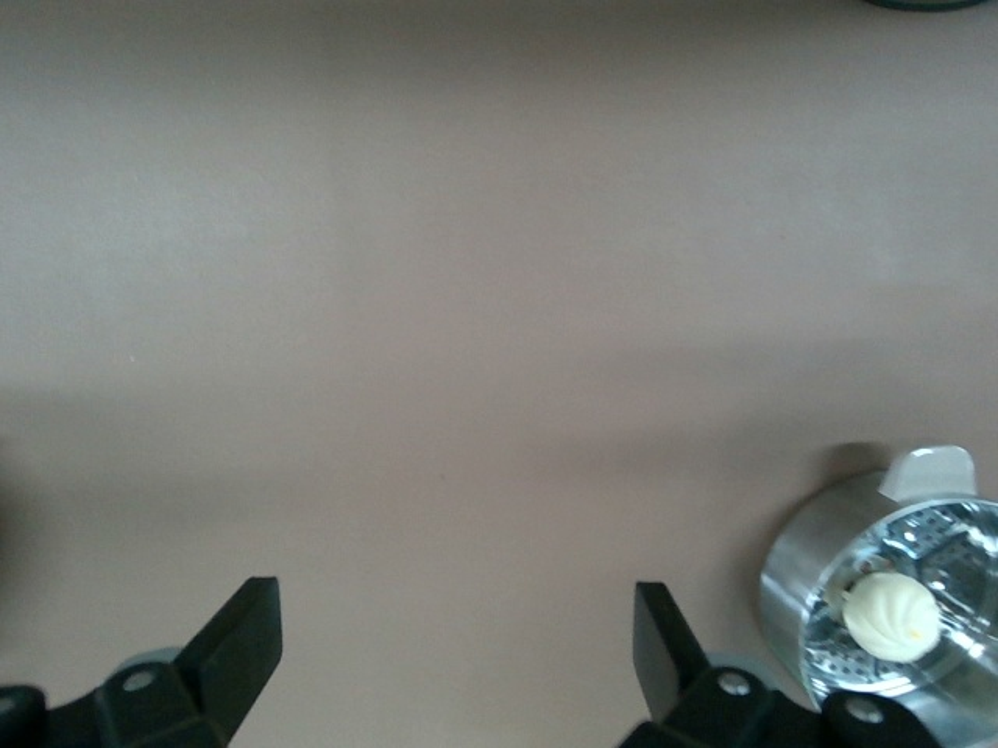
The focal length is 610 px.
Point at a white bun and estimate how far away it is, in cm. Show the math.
Position in the image: (891, 616)
Edges: (859, 646), (924, 588)
Size in the image = sqrt((924 - 859)^2 + (646 - 588)^2) = 87 px
Real size: about 7.8 cm
Distance = focal length * real size / size in the image = 610 * 7.8 / 87 = 54.7 cm
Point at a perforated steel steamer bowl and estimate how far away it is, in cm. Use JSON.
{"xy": [813, 592], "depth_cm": 48.5}
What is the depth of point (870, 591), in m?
0.547
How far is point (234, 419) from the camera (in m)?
0.519
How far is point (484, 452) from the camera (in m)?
0.536
